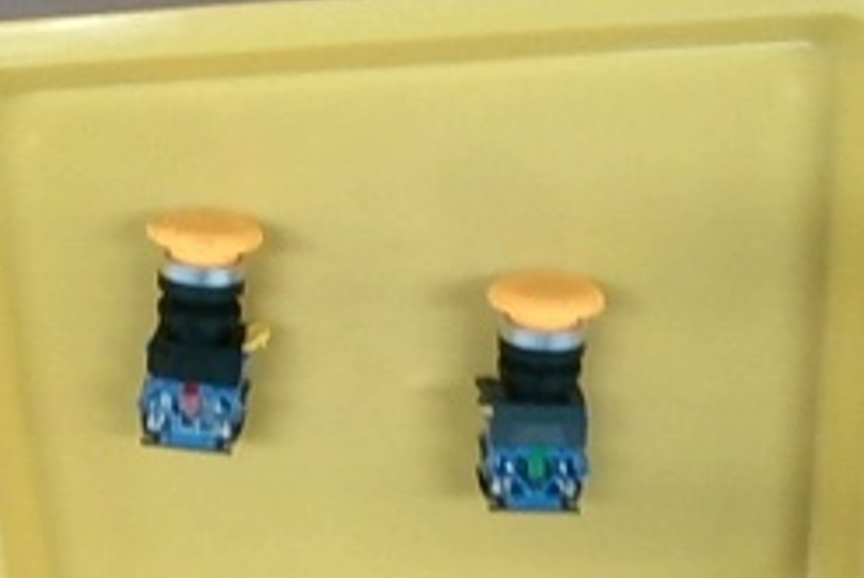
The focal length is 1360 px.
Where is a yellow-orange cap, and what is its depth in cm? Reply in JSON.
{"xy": [197, 236], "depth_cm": 43.8}
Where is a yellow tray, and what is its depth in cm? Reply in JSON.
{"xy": [711, 145], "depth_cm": 45.4}
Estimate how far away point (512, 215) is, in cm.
46.6
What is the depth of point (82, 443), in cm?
50.1
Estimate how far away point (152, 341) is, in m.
0.463
